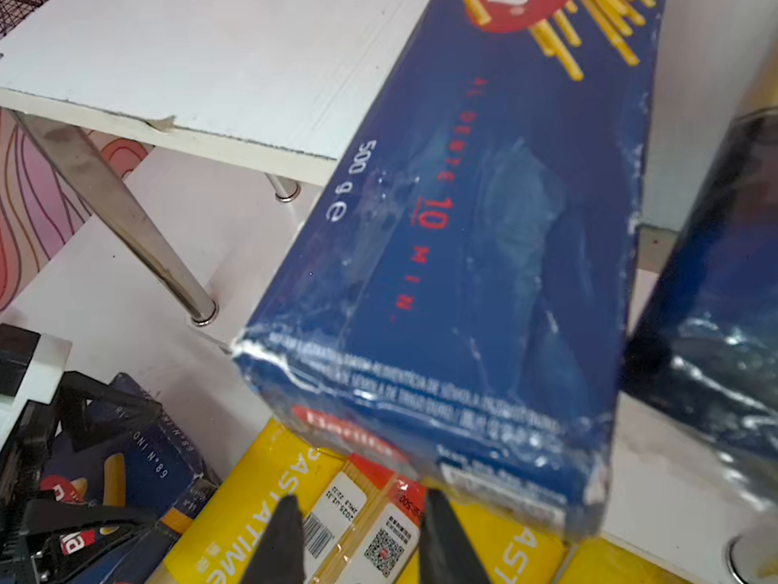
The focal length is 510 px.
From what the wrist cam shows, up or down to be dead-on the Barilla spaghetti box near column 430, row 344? Up
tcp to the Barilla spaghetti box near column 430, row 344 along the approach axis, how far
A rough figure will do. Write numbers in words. Eight millimetres
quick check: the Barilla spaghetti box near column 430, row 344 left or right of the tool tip Right
